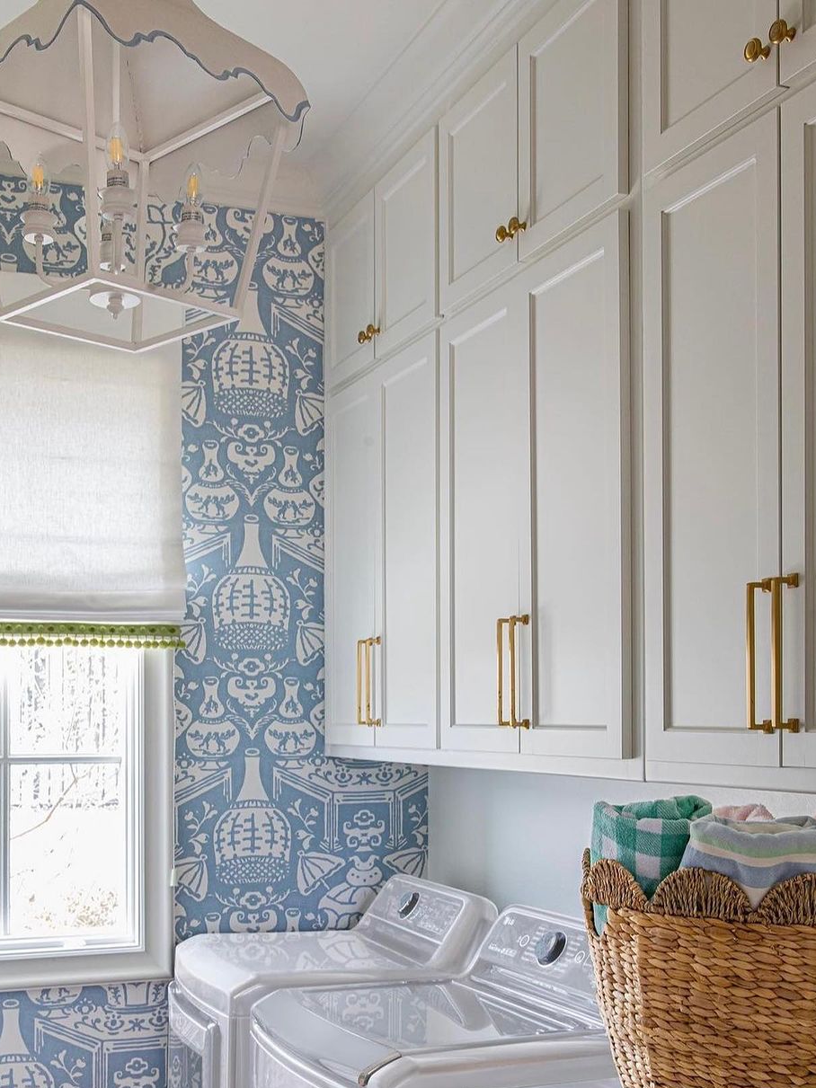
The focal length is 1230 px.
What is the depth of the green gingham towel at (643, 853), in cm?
143.8
